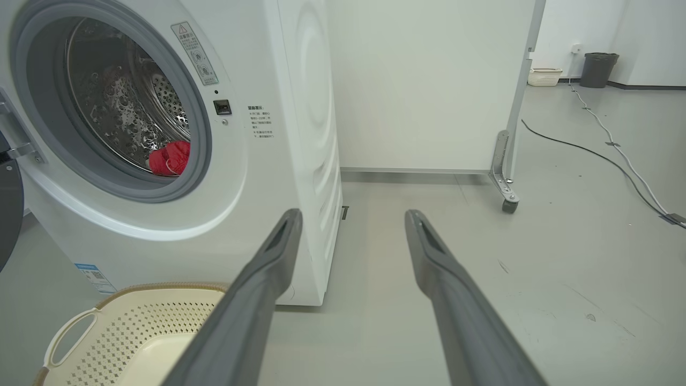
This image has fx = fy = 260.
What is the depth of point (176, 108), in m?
0.675
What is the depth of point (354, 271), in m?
0.683
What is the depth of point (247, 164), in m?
0.390
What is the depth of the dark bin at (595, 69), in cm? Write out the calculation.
Real size ~ 22.2 cm
Edges: (583, 67), (610, 72)
Apparent size = sqrt((610 - 583)**2 + (72 - 67)**2) = 27 px
Depth = focal length * real size / apparent size = 260 * 22.2 / 27 = 213.8 cm
